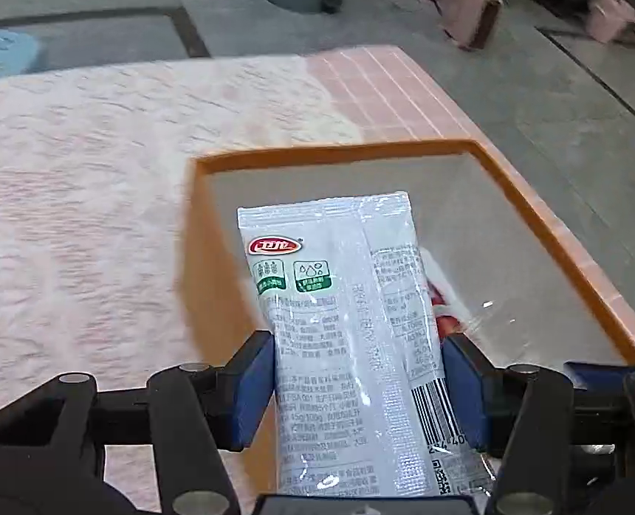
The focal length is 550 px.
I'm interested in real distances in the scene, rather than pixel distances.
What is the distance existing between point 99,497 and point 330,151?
0.275 metres

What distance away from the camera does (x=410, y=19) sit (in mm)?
1743

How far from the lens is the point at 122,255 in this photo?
366 millimetres

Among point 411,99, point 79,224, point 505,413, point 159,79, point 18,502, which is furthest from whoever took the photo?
point 411,99

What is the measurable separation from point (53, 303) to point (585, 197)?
132.6 centimetres

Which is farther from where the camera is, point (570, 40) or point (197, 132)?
point (570, 40)

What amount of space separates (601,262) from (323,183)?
104.8 cm

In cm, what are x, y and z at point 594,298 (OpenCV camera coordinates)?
(16.6, 2.7, 30.2)

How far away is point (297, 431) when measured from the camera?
0.456 feet

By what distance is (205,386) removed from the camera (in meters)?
0.107

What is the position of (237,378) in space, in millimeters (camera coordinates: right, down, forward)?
(-17, 25, 111)

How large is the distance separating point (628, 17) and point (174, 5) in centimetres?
205.7

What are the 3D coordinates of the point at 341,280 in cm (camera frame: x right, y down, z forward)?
(0.7, 0.7, 15.7)

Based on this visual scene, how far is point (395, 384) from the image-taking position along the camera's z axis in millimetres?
146

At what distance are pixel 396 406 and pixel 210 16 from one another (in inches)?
59.17

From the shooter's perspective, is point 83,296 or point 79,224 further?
point 79,224

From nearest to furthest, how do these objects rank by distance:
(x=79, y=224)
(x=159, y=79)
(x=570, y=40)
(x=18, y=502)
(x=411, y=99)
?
1. (x=18, y=502)
2. (x=79, y=224)
3. (x=159, y=79)
4. (x=411, y=99)
5. (x=570, y=40)

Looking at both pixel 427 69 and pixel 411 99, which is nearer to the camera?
pixel 411 99

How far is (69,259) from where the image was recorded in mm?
353

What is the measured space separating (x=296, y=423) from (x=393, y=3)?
6.351 ft

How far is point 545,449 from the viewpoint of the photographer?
7.3 centimetres

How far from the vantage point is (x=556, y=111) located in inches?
62.58

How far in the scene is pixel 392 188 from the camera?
1.208 ft
